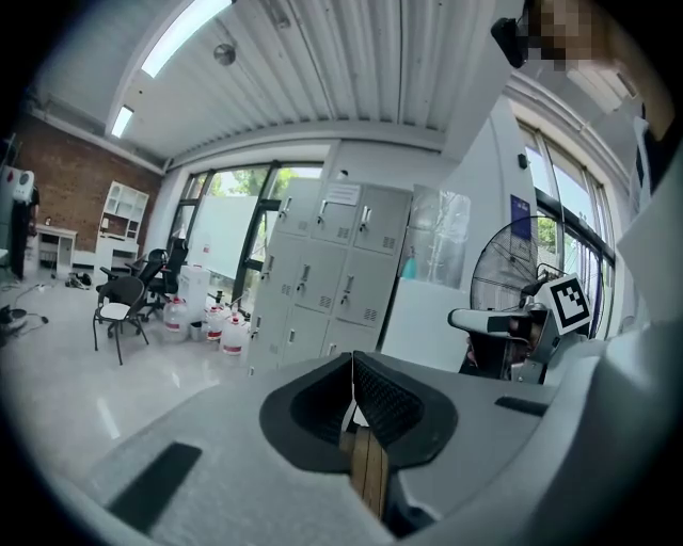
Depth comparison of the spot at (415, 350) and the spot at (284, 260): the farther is the spot at (284, 260).
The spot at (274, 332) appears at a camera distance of 104 centimeters.
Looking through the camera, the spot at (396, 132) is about 130 centimeters away.
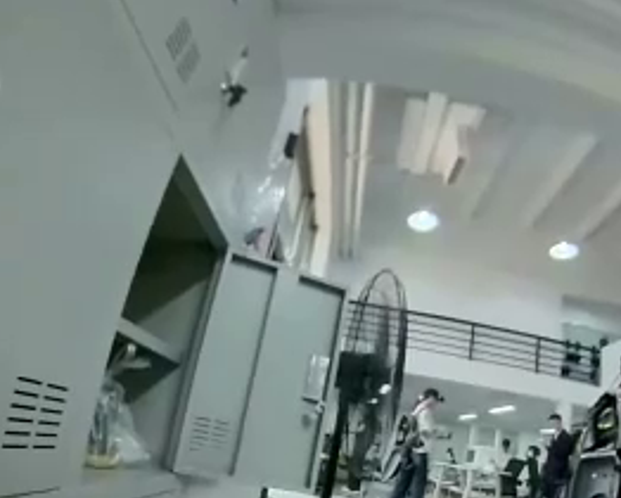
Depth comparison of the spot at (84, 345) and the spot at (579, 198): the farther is the spot at (579, 198).
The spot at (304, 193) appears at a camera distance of 571 centimeters.
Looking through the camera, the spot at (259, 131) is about 78 centimeters away.
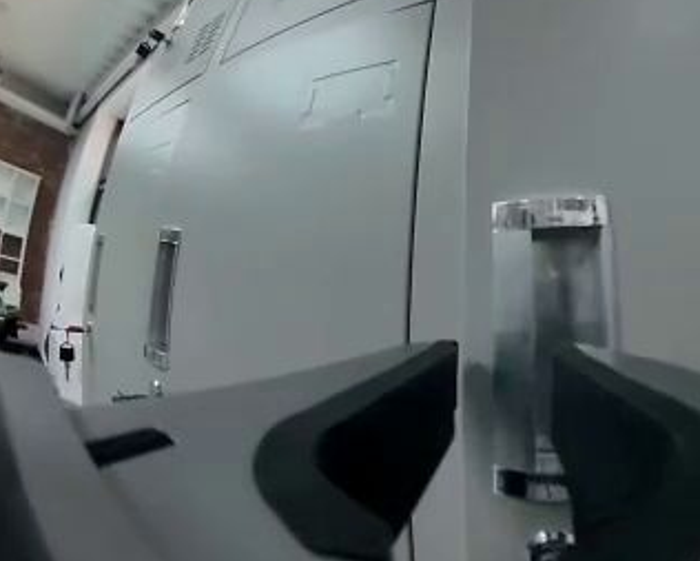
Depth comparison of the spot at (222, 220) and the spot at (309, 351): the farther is the spot at (222, 220).
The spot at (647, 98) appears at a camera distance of 8 centimeters.
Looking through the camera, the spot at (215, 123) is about 29 centimeters away.
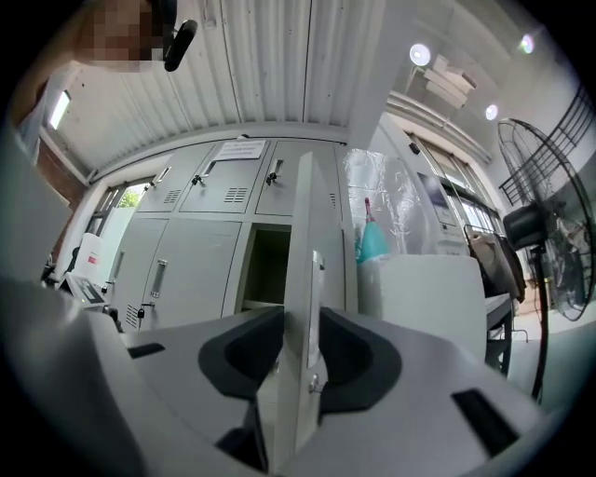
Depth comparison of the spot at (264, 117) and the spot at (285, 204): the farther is the spot at (264, 117).
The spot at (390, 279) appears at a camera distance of 28 centimeters.
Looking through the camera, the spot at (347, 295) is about 31 centimeters away.
